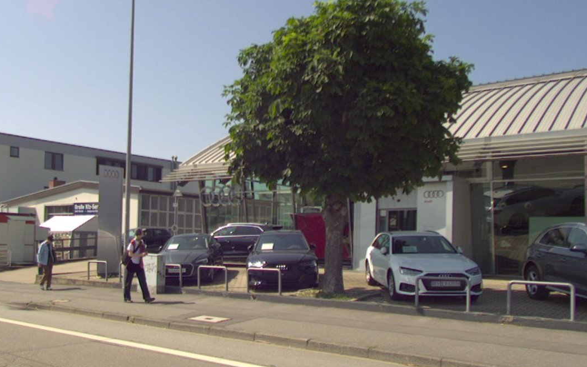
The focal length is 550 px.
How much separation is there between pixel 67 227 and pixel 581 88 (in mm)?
23464

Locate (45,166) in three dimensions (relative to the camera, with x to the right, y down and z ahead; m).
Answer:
(-25.78, -1.89, 55.01)

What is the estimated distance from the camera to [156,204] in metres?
35.4

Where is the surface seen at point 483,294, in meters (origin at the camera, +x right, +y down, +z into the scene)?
(4.06, 2.37, 12.77)

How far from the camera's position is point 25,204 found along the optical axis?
41.9 metres

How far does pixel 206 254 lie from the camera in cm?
1596

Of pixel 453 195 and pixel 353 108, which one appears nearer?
pixel 353 108

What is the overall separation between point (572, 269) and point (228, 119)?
7488 millimetres

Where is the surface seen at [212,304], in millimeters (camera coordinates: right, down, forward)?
(-1811, 2634, 12112)

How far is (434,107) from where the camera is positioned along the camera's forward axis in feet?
38.4

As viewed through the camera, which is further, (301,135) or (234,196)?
(234,196)

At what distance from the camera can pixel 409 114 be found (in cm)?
1212

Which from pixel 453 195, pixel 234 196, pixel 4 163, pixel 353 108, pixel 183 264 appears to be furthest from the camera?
pixel 4 163

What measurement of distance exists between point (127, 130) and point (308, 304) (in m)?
7.32

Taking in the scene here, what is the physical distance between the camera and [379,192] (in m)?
12.8

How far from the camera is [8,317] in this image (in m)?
10.1

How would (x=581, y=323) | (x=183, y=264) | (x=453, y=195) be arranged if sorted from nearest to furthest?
(x=581, y=323), (x=183, y=264), (x=453, y=195)

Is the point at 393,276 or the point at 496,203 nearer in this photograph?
the point at 393,276

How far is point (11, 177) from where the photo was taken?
49.3 m

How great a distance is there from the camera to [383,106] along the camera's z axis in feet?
36.7

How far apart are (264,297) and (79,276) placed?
8.75 metres

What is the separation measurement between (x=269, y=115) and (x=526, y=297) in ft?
22.2

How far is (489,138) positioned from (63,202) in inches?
1205
